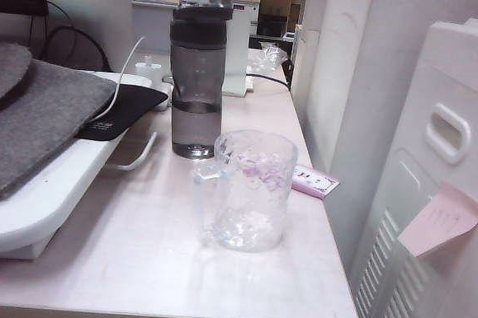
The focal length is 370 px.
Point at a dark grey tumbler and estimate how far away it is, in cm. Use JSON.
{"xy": [197, 81], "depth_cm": 49.2}
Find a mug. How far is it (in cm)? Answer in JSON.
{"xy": [253, 189], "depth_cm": 34.5}
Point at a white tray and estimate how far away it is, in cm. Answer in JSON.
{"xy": [65, 183], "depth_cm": 34.4}
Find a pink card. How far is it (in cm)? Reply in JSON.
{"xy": [315, 182], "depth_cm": 48.6}
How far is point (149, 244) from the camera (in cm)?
37.2
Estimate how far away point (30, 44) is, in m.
0.724
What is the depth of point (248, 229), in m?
0.374
